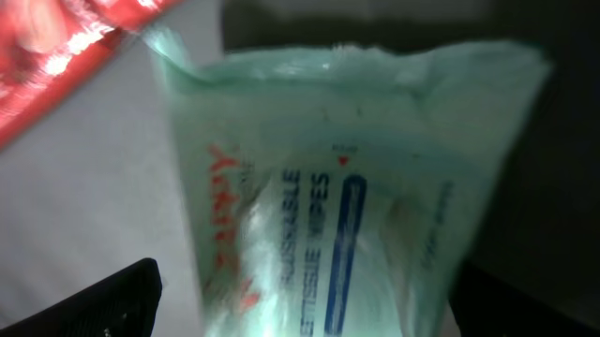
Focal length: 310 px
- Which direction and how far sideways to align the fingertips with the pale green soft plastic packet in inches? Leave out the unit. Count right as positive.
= 0.4
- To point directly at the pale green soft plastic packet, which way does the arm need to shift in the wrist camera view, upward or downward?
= up
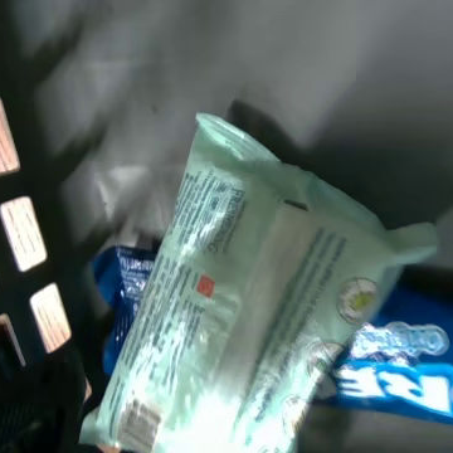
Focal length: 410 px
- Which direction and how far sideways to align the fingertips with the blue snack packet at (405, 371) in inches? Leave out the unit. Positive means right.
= 1.8
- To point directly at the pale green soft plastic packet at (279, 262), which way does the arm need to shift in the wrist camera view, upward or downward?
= up
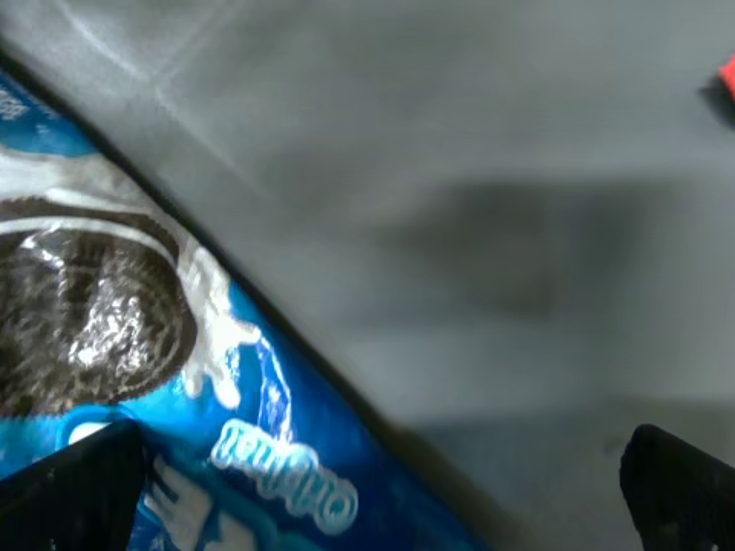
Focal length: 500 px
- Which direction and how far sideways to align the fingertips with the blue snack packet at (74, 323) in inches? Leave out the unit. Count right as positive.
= -2.3
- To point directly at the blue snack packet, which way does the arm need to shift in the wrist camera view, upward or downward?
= up
